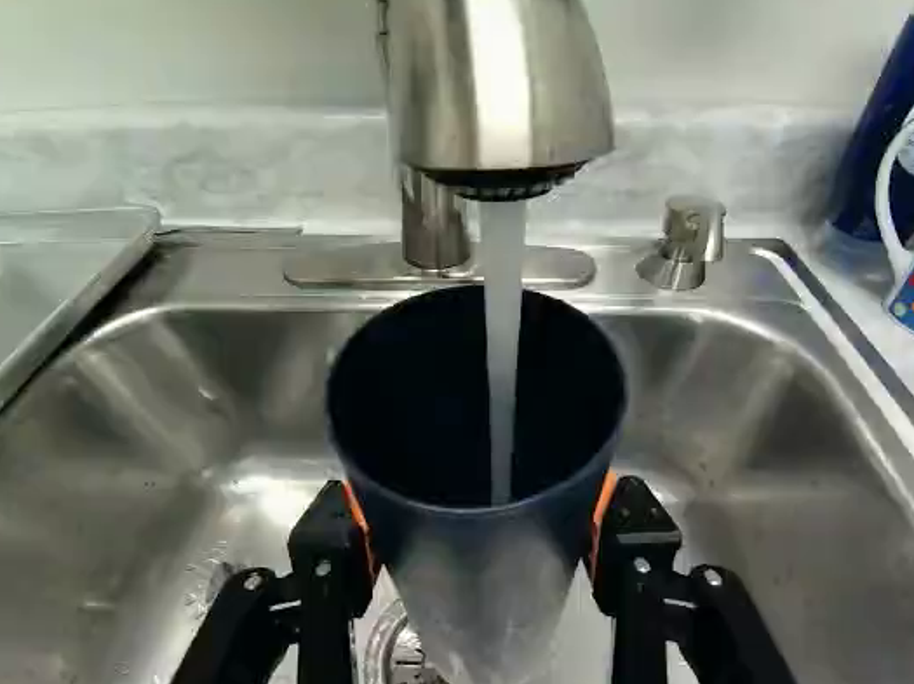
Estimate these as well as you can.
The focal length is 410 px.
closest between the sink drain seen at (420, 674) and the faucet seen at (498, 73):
faucet
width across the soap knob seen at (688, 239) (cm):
4.9
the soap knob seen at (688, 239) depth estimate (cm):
30.8
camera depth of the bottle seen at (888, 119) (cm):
27.3
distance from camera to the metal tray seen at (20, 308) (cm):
30.5
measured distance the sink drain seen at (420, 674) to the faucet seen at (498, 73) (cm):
41.0
